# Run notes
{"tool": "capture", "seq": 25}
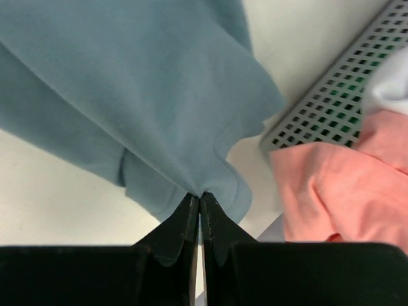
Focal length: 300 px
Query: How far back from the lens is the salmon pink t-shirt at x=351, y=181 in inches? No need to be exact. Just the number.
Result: 8
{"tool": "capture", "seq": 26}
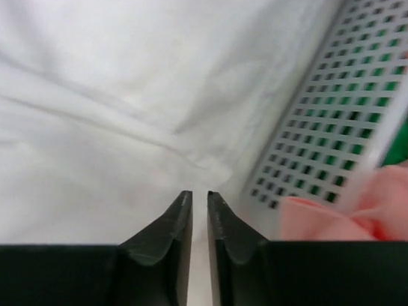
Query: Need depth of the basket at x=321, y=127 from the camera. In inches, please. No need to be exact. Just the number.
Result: 7
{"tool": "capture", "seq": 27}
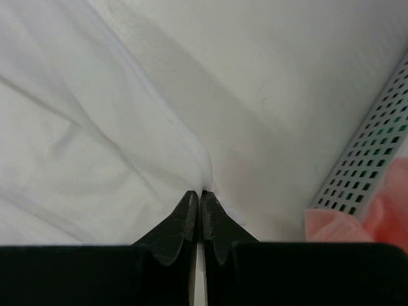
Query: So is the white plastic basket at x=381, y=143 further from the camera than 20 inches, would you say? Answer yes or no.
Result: no
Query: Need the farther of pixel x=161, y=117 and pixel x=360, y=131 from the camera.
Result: pixel x=360, y=131
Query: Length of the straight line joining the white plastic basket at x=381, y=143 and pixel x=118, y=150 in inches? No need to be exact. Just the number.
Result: 8
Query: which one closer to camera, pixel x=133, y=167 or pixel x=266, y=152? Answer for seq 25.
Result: pixel x=133, y=167
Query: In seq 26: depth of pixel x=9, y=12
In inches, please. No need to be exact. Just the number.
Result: 5
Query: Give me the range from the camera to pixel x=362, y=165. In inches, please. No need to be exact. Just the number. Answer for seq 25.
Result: 8
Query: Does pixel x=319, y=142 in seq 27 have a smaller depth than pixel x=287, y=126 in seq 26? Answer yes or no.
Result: no
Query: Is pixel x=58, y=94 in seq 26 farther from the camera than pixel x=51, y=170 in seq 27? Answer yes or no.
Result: no
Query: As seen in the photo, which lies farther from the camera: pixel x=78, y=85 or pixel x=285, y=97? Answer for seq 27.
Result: pixel x=285, y=97
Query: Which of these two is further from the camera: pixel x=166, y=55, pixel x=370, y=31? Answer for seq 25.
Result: pixel x=370, y=31
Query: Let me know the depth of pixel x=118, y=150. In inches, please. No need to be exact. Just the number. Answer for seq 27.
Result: 10
